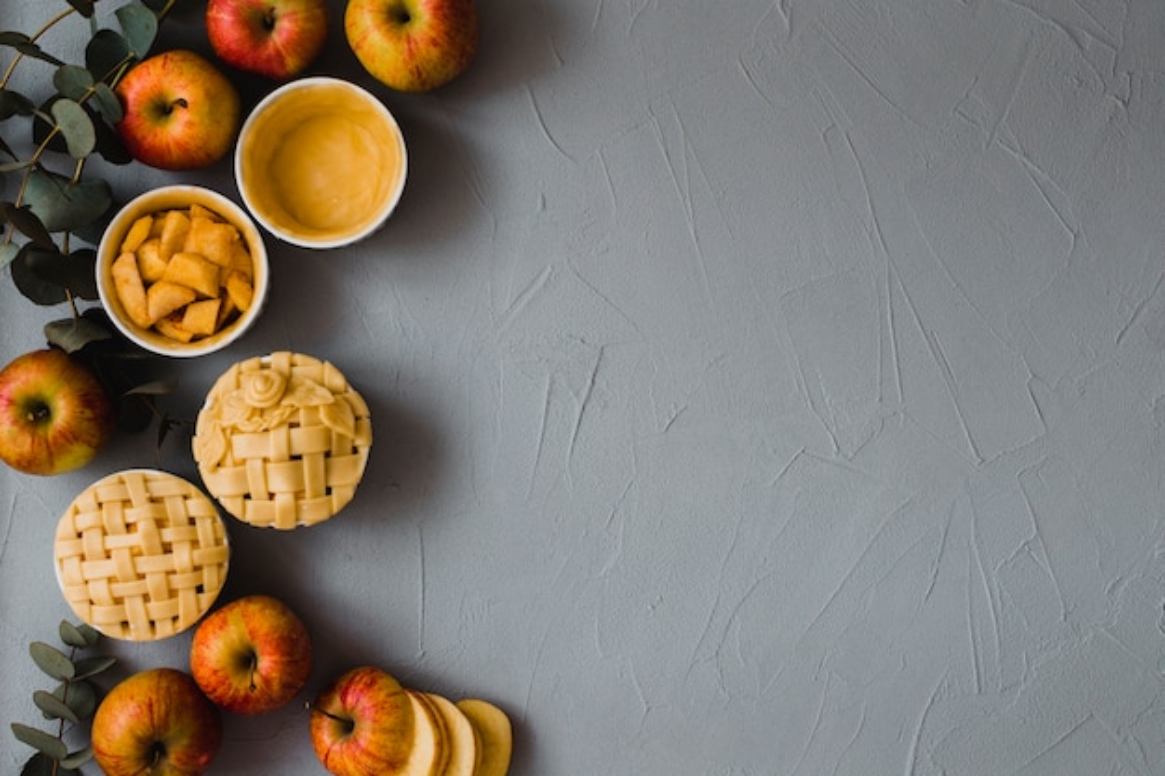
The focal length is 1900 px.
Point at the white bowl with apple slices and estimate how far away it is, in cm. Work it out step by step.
Position in the image: (183, 270)
Opposite edges: (103, 235), (263, 307)
Span in the image = √((263 − 103)² + (307 − 235)²) = 175 px
Real span ≈ 9.7 cm
Depth = focal length × real span / span in the image = 1900 × 9.7 / 175 = 105.3 cm
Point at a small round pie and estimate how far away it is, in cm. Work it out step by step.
Position in the image: (283, 440)
Opposite edges: (214, 497), (347, 382)
Span in the image = √((347 − 214)² + (497 − 382)²) = 176 px
Real span ≈ 9.6 cm
Depth = focal length × real span / span in the image = 1900 × 9.6 / 176 = 103.6 cm
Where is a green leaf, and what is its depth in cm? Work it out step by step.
Position in the image: (67, 201)
Opposite edges: (25, 196), (112, 205)
Span in the image = √((112 − 25)² + (205 − 196)²) = 87 px
Real span ≈ 4.9 cm
Depth = focal length × real span / span in the image = 1900 × 4.9 / 87 = 107.0 cm
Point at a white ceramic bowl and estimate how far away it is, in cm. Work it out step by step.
Position in the image: (321, 162)
Opposite edges: (244, 121), (395, 203)
Span in the image = √((395 − 244)² + (203 − 121)²) = 172 px
Real span ≈ 9.7 cm
Depth = focal length × real span / span in the image = 1900 × 9.7 / 172 = 107.2 cm
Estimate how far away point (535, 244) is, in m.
1.09
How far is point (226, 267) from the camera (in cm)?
105.3
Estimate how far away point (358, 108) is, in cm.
106.9
